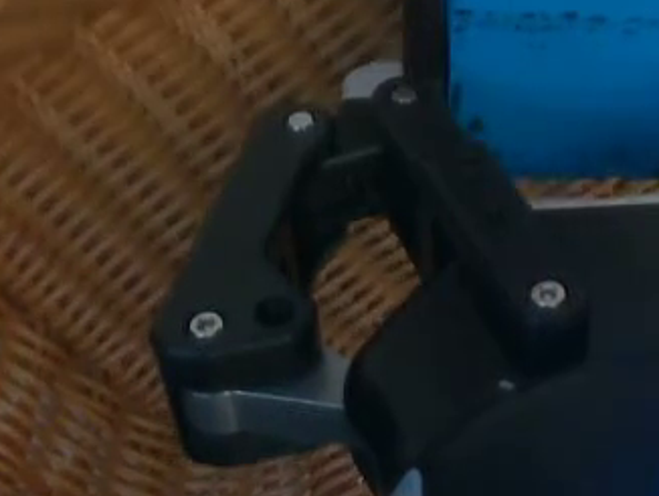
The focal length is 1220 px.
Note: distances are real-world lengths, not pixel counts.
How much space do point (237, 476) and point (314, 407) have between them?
0.24m

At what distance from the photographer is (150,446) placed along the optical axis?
38.7cm

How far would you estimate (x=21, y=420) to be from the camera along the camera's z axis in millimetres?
362

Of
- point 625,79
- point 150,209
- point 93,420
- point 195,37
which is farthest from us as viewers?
point 93,420

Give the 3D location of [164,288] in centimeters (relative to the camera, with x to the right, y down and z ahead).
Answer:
(-4.7, 1.2, 36.0)

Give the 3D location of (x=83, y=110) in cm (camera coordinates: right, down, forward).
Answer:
(-6.5, -3.7, 33.2)

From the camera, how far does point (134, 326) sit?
0.37 metres

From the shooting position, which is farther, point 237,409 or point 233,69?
point 233,69

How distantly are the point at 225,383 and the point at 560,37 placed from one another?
0.261 feet

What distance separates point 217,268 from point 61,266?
208 millimetres

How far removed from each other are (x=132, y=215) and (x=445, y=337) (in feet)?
0.72

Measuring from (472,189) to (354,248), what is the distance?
197 millimetres

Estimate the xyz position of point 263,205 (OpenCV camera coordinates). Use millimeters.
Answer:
(-9, -6, 171)

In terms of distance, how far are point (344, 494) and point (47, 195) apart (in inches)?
4.62

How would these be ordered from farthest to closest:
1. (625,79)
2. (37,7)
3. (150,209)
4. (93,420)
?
(93,420)
(150,209)
(37,7)
(625,79)

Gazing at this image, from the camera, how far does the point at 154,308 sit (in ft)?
1.20

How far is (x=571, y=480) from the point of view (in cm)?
11.0

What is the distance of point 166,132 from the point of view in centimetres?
33.3

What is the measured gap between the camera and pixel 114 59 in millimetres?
324

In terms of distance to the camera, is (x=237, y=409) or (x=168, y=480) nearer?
(x=237, y=409)

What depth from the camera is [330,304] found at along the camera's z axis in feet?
1.17

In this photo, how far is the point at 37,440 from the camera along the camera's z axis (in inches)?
14.35

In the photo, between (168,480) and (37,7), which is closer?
(37,7)
